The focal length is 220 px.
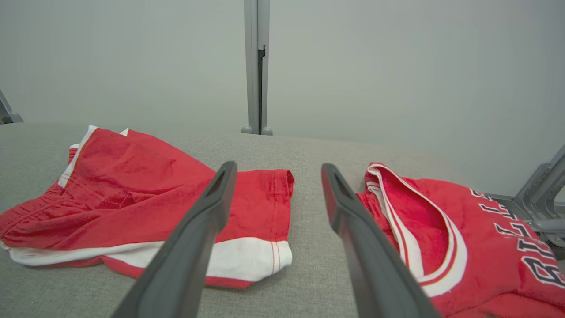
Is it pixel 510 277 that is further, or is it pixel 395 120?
pixel 395 120

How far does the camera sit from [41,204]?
203mm

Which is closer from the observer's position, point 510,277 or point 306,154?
point 510,277

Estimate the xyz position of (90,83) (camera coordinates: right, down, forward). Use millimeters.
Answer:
(-654, -248, 713)

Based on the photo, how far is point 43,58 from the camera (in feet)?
2.231

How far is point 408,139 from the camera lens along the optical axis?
0.716 m

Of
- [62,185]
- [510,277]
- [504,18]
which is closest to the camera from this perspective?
[510,277]

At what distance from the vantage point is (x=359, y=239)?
69 mm

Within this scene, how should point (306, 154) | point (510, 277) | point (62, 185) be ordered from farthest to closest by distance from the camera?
point (306, 154), point (62, 185), point (510, 277)

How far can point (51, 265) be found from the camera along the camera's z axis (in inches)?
7.62

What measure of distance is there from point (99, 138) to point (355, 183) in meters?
0.343

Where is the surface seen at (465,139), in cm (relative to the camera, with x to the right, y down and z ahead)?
(60.7, -5.3, 69.7)

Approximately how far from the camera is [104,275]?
0.627ft

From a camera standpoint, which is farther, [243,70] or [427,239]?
[243,70]

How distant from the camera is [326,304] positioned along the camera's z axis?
0.185m

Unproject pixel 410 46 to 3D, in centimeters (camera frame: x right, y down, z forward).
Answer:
(34.8, -29.6, 57.2)

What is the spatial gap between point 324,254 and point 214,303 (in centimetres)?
11.3

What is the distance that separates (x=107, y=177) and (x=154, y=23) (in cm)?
56.3

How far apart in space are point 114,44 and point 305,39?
0.581 meters

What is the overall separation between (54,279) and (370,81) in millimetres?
728

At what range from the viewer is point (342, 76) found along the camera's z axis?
631 millimetres

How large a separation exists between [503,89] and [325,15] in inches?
22.29

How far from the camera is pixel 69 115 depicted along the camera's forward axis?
79.0 cm
